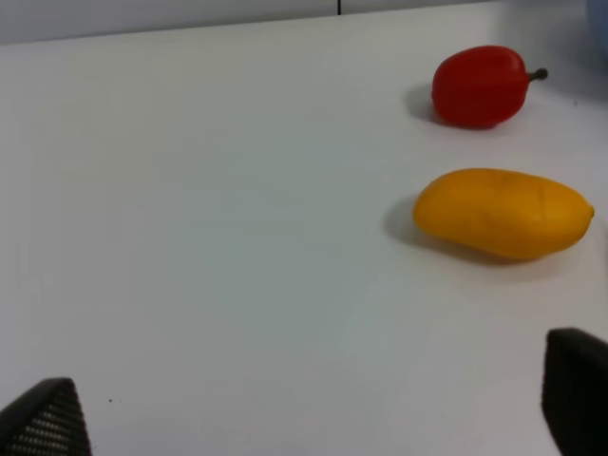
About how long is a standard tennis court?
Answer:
A standard tennis court is about 23.8 metres long.
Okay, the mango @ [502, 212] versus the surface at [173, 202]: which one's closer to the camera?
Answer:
mango @ [502, 212]
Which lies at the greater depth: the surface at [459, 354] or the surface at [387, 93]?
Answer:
surface at [387, 93]
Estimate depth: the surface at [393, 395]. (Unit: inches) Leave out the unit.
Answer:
14
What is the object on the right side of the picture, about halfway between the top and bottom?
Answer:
A yellow-orange, mango-like fruit
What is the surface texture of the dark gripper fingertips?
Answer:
The fingertips are covered in fine parallel ridges.
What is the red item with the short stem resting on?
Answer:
A white tabletop
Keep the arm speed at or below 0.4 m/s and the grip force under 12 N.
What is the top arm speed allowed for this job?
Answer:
0.4 m/s
